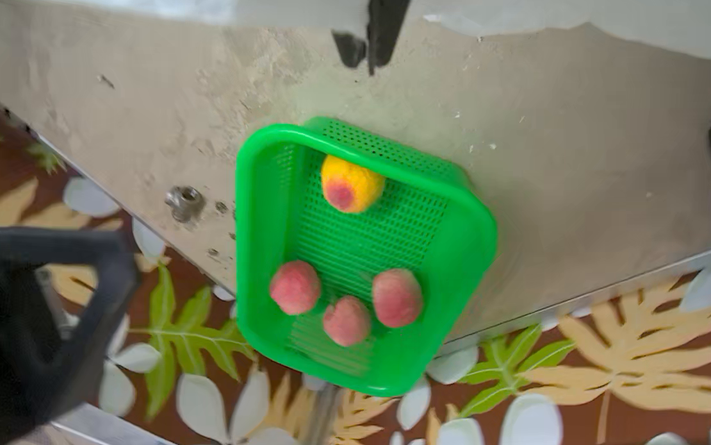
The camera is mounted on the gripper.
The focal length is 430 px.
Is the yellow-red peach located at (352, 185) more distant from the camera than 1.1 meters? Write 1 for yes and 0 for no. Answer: 0
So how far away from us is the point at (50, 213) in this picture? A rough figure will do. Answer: approximately 0.66 meters
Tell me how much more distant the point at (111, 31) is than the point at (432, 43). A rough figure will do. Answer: approximately 0.09 meters
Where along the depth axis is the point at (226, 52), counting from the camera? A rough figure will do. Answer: approximately 0.48 meters
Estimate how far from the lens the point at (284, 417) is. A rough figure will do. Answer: approximately 0.79 meters
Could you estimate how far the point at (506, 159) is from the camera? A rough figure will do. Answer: approximately 0.46 meters
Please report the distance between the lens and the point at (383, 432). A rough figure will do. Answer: approximately 0.70 meters
